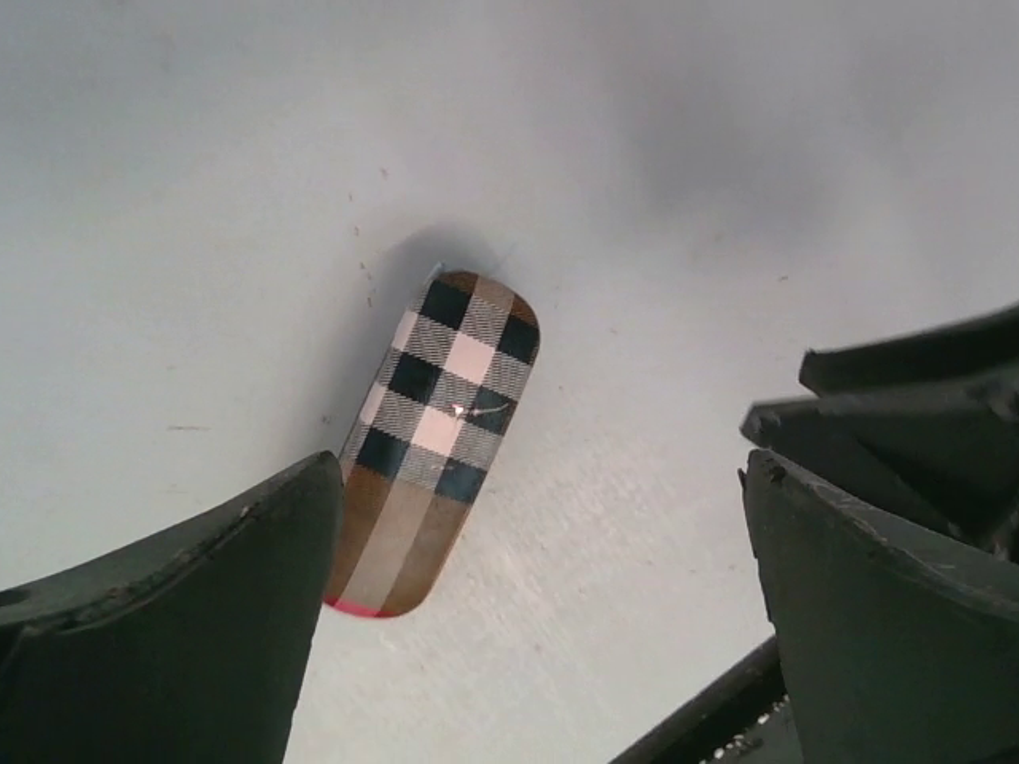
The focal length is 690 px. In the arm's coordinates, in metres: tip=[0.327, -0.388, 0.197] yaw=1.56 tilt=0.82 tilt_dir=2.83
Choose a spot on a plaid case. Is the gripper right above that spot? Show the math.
Plaid case: pixel (421, 444)
Spot straight below the gripper: (441, 393)
Offset right in the picture ≈ -0.009 m
Offset up in the picture ≈ -0.021 m
Picture right, in the arm's axes = (cos(yaw), sin(yaw)) = (cos(1.56), sin(1.56)) = (0.011, 1.000)
Picture up, in the arm's axes = (-sin(yaw), cos(yaw)) = (-1.000, 0.011)
Move = offset right * picture right + offset up * picture up = -0.009 * (0.011, 1.000) + (-0.021) * (-1.000, 0.011) = (0.021, -0.009) m
Goal = tip + move = (0.327, -0.388) + (0.021, -0.009) = (0.348, -0.397) m
Length of the move = sqrt(0.021^2 + (-0.009)^2) = 0.023 m
Lined up (within 0.02 m)? 0.023 >= 0.02, so no
